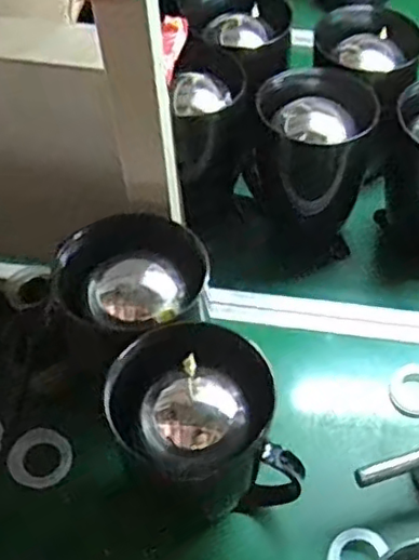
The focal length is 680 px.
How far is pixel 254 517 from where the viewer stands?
2.107 ft

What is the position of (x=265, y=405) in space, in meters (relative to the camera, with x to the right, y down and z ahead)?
(0.045, 0.101, 0.532)

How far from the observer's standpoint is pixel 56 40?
0.621m

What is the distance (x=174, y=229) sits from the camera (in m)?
0.666

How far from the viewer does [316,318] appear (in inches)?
30.65

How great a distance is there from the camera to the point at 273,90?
2.511 feet

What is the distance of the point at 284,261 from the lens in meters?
0.895

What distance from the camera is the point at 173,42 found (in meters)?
0.603

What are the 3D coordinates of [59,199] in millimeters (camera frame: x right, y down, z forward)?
(-150, -79, 742)

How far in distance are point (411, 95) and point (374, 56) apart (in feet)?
0.357

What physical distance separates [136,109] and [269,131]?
22.3cm

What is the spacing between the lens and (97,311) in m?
0.620

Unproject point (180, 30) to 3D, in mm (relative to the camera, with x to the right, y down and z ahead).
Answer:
(-21, -205, 609)

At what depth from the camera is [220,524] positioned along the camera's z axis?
0.636 meters
